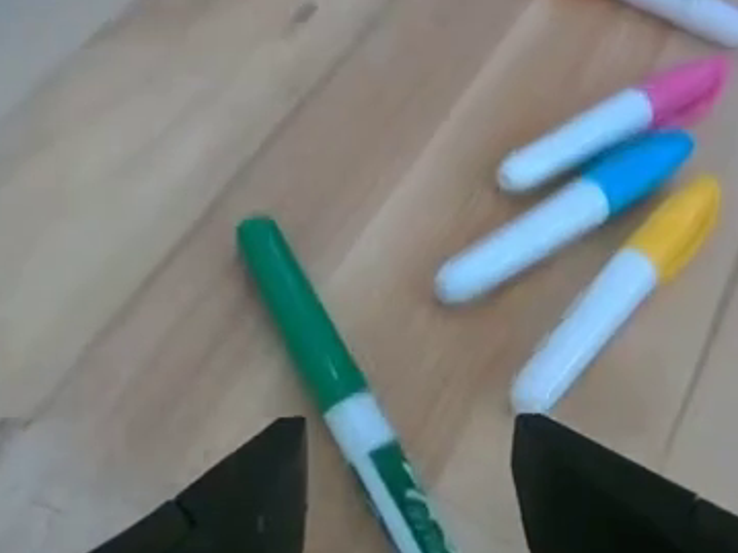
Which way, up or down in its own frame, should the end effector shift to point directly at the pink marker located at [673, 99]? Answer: up
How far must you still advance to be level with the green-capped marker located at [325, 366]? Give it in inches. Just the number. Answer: 1.1
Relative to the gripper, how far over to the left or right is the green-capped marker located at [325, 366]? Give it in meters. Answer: left by 0.016
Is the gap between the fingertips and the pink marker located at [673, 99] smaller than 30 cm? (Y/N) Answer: Y.
